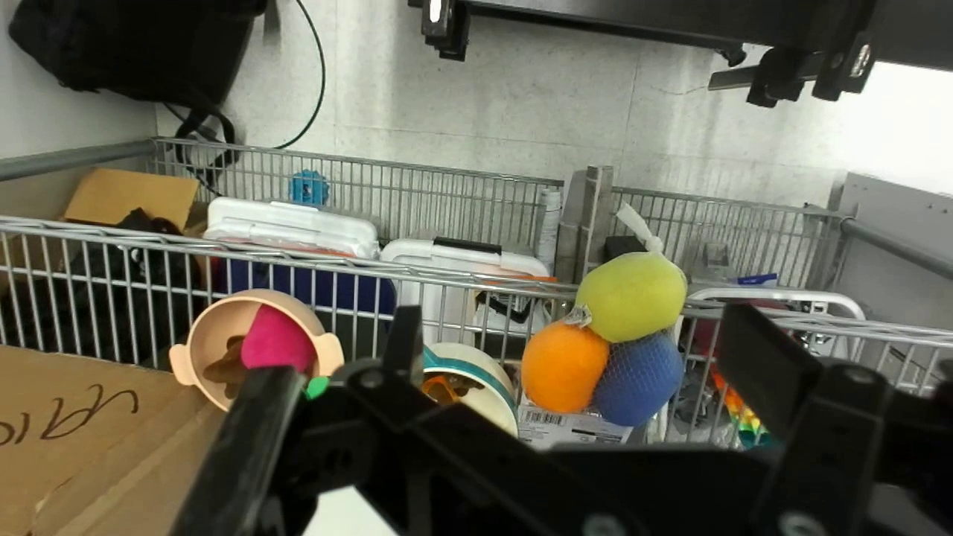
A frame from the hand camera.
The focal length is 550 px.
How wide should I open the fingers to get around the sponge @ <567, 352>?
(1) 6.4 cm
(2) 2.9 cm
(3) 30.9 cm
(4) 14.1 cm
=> (1)
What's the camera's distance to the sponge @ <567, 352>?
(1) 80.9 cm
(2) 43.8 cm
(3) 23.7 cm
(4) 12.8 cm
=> (2)
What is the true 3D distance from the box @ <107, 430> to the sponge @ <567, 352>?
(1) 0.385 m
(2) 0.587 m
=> (1)
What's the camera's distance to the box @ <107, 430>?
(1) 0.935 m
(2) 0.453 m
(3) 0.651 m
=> (2)
